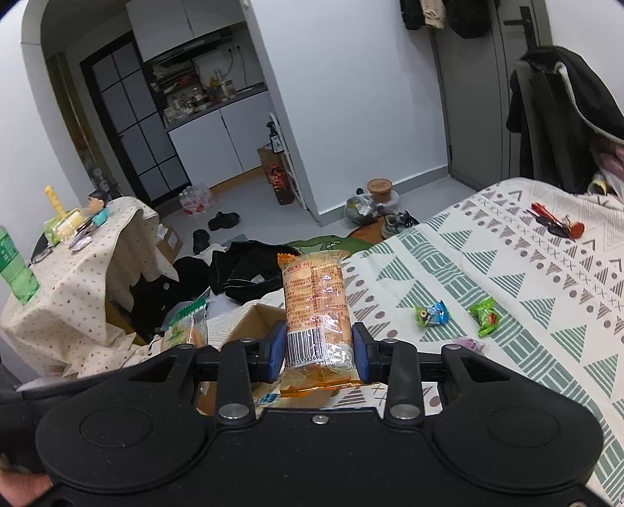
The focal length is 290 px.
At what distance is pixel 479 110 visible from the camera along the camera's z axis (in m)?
1.21

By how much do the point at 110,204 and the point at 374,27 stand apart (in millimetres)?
1390

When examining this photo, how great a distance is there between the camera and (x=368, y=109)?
1.36 m

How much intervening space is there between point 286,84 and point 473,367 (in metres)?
1.39

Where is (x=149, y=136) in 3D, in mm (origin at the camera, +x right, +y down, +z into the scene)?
(-1752, -1230, 2428)

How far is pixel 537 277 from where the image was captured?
428 millimetres

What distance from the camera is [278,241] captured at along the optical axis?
163.7cm

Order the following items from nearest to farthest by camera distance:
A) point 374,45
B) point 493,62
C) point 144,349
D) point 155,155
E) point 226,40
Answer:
1. point 144,349
2. point 493,62
3. point 374,45
4. point 226,40
5. point 155,155

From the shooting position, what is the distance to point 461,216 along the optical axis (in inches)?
24.66

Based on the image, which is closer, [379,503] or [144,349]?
[379,503]

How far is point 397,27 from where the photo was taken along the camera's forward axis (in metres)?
1.13

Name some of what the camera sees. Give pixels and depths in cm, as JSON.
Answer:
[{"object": "bedspread", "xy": [507, 296], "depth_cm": 42.4}, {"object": "orange cracker pack", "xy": [313, 304], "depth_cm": 14.3}]

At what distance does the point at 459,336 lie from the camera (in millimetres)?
408

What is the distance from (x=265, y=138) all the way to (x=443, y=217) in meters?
2.15

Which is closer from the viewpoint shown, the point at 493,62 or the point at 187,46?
the point at 493,62

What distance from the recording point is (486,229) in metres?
0.57

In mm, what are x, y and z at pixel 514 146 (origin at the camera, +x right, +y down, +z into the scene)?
(933, -527, 1100)

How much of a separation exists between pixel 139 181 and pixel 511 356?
10.895ft
